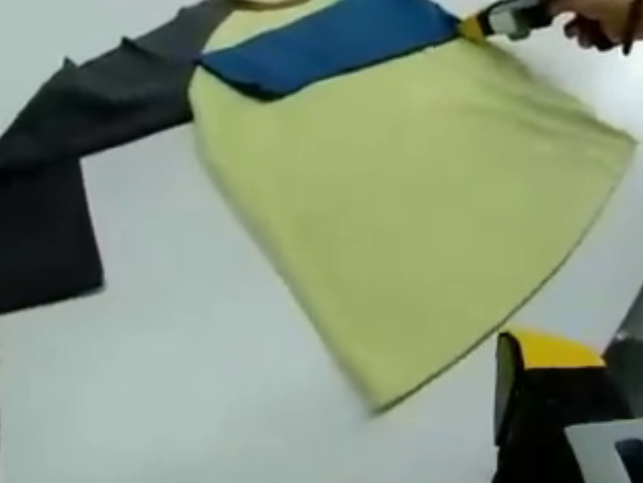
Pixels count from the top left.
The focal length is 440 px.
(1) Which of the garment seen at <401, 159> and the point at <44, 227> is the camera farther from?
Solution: garment seen at <401, 159>
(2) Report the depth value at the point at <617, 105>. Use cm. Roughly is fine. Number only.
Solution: 40
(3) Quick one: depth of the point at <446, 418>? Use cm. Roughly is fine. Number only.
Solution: 20
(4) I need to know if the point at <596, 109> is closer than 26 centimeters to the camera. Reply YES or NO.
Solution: NO
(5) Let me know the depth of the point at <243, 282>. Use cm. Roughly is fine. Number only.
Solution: 23
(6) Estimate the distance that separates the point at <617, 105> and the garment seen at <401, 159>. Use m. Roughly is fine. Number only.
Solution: 0.31
